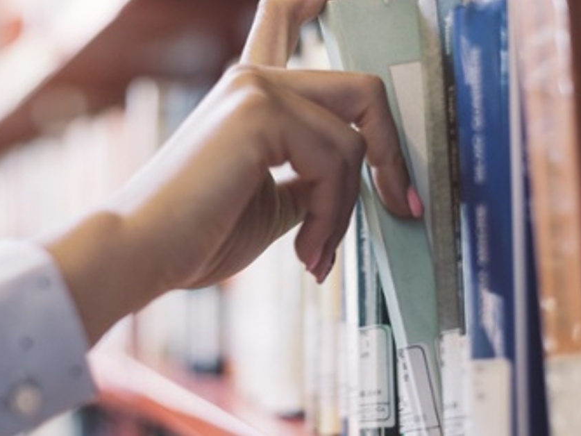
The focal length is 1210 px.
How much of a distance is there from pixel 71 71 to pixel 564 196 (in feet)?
4.29

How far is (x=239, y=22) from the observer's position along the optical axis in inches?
54.2

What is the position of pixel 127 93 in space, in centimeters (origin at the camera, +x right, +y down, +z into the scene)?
(-26, -20, 191)

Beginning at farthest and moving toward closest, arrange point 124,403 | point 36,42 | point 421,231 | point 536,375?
point 36,42 → point 124,403 → point 421,231 → point 536,375

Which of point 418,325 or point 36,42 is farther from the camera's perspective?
point 36,42

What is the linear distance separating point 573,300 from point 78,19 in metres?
1.13

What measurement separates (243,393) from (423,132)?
616 millimetres

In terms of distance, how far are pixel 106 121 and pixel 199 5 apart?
48 cm

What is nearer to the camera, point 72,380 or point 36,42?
point 72,380

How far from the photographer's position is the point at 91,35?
1.44 m

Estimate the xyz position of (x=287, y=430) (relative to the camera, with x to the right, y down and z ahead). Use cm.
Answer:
(0, 18, 102)

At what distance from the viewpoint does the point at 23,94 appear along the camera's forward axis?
1.91m

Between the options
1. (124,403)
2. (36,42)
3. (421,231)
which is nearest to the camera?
(421,231)

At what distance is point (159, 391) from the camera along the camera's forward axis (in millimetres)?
1302

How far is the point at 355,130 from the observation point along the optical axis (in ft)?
2.15

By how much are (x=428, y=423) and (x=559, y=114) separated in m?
0.21

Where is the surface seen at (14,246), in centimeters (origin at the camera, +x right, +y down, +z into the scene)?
(-15, 2, 64)

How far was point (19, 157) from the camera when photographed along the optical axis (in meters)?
2.41

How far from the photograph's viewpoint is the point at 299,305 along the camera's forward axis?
1.06 metres

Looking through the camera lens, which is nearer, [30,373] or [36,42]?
[30,373]

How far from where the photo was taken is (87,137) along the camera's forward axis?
1838mm

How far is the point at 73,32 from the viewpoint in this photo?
155 centimetres

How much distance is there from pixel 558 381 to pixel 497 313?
0.06 m
